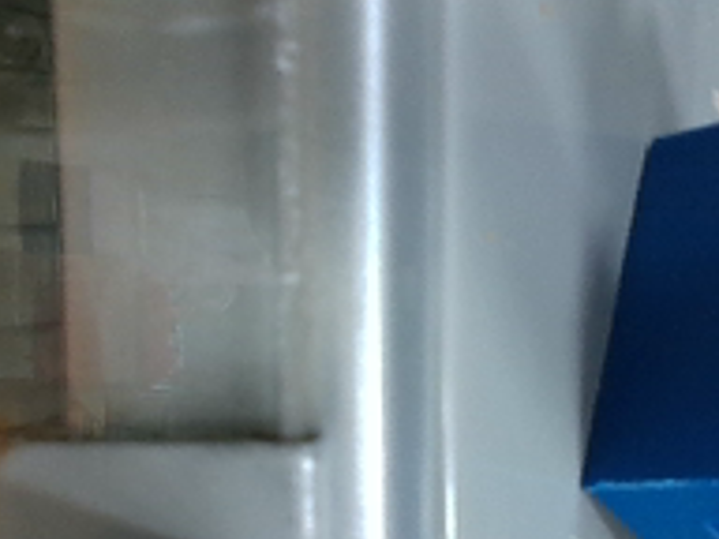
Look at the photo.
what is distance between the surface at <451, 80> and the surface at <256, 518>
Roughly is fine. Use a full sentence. A straight line from the surface at <451, 80> to the surface at <256, 518> would be 4 centimeters long.
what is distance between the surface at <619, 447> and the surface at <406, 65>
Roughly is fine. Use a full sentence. A straight line from the surface at <619, 447> to the surface at <406, 65> would be 6 centimeters long.
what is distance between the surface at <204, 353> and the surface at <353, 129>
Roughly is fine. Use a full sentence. A straight line from the surface at <204, 353> to the surface at <353, 129> would be 2 centimeters long.
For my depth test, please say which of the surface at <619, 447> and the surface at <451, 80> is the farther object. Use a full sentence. Comparing how far the surface at <619, 447> and the surface at <451, 80> are from the camera, the farther is the surface at <619, 447>.
